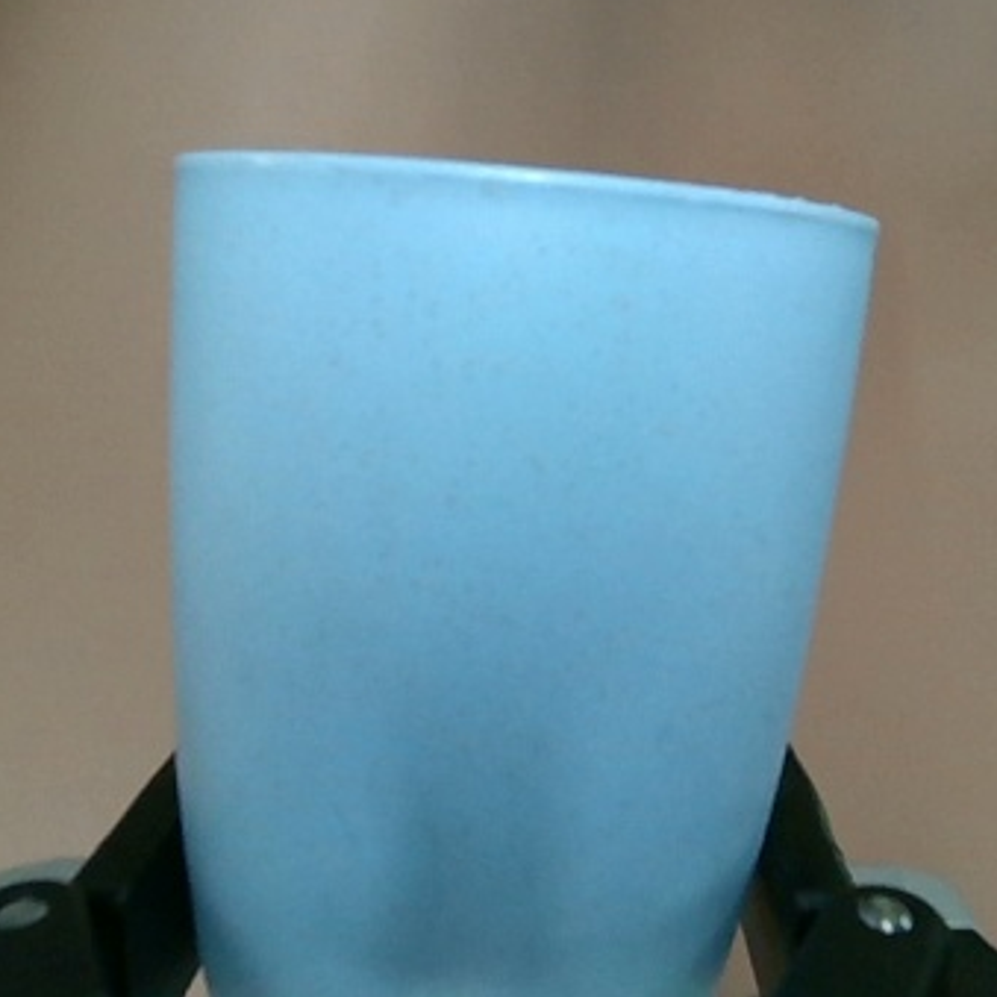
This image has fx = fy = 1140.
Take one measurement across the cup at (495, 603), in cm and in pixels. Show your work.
True size ~ 6.3 cm
Edges: (174, 598), (812, 608)
Apparent size = sqrt((812 - 174)**2 + (608 - 598)**2) = 638 px
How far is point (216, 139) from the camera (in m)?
0.669
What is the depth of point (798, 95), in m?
0.820
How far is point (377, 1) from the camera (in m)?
0.763
